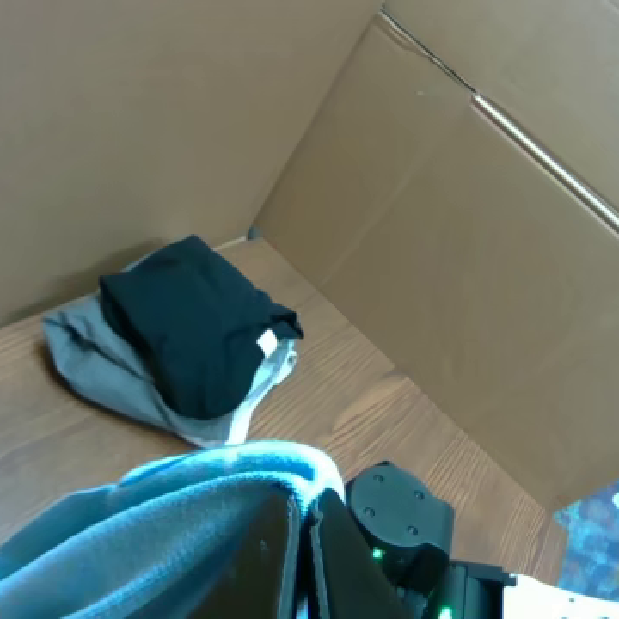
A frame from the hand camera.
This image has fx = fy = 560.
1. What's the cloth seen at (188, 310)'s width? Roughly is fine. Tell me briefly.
Around 0.20 metres across.
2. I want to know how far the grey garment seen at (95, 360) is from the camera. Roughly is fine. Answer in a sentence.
It's roughly 0.68 metres from the lens.
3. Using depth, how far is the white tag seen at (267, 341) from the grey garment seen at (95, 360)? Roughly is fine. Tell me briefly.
Around 0.21 metres, point to point.
